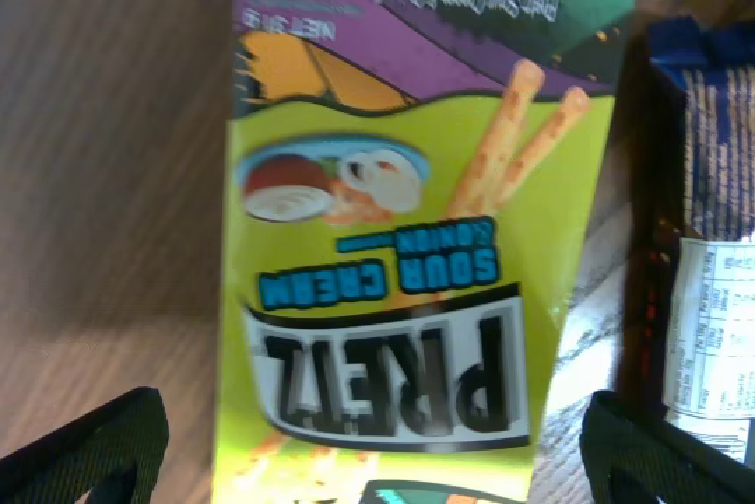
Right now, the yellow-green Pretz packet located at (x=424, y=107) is 6 centimeters from the gripper tips.
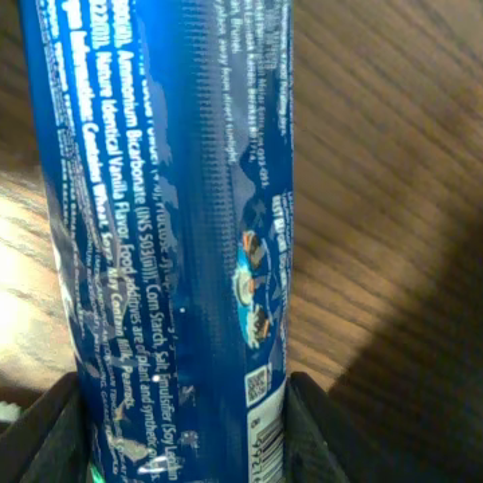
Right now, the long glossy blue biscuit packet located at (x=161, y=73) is 7 centimeters from the gripper tips.
